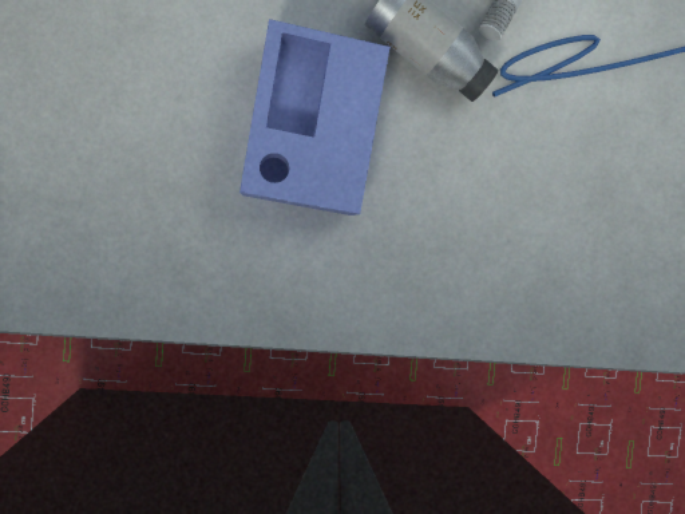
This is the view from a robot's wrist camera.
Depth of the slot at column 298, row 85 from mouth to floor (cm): 2.2
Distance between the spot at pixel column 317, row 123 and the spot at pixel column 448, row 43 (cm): 11.3
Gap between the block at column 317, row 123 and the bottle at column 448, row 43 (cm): 1.1
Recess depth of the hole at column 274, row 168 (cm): 2.6
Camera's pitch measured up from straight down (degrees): 8
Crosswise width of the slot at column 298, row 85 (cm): 3.4
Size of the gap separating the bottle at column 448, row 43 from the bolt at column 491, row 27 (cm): 1.5
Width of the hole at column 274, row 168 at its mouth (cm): 2.1
